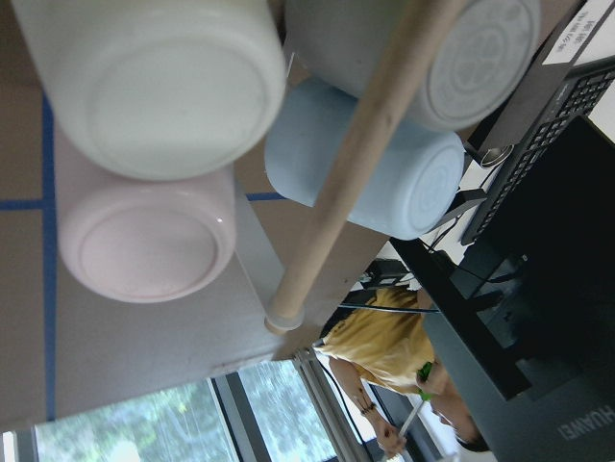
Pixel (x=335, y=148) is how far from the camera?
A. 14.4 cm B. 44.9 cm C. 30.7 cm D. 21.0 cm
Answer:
D
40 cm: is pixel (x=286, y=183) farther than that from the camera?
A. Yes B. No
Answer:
B
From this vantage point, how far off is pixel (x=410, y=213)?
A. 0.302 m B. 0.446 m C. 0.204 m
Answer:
C
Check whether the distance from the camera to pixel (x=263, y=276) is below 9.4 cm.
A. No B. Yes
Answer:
A
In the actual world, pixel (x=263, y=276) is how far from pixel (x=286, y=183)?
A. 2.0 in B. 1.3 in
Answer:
A
